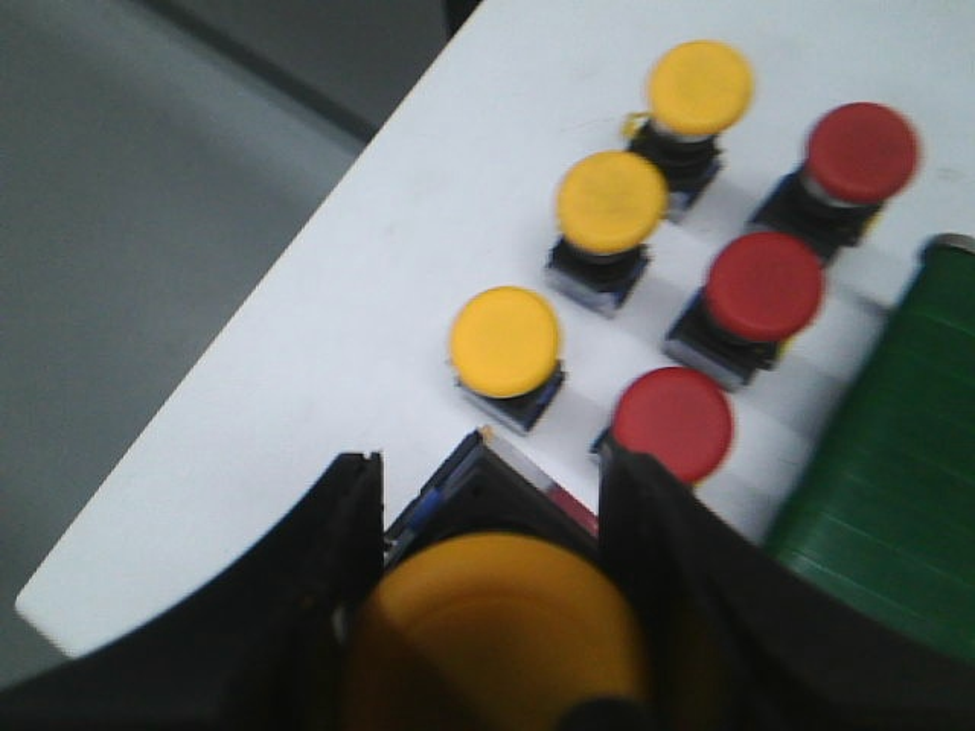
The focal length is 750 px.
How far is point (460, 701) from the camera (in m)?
0.089
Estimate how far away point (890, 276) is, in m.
0.321
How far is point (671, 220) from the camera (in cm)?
33.4
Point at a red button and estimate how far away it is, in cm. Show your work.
Pixel: (672, 418)
Opposite edges: (626, 390), (727, 447)
Size in pixels = sqrt((727 - 626)**2 + (447 - 390)**2) = 116 px
Physical size ~ 3.5 cm
Depth = focal length * physical size / size in pixels = 750 * 3.5 / 116 = 22.6 cm
